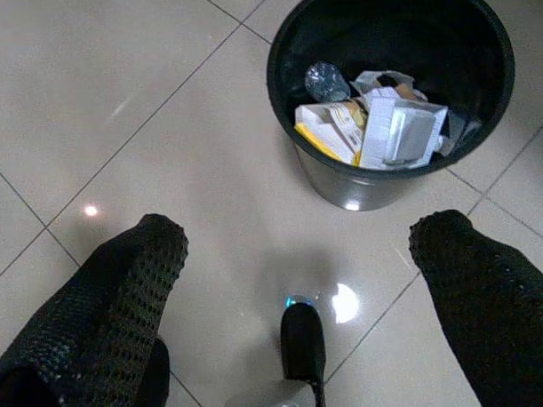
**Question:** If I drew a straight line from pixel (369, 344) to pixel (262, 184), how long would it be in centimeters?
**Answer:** 31.6 centimetres

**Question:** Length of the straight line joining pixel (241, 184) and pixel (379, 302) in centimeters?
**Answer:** 30.6 centimetres

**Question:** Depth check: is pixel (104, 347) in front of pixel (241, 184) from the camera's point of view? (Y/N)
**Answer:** Y

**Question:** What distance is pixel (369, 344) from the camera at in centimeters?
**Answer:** 57.3 centimetres

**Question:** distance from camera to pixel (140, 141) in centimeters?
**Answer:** 69.8 centimetres

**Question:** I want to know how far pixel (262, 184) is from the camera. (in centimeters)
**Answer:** 64.2 centimetres

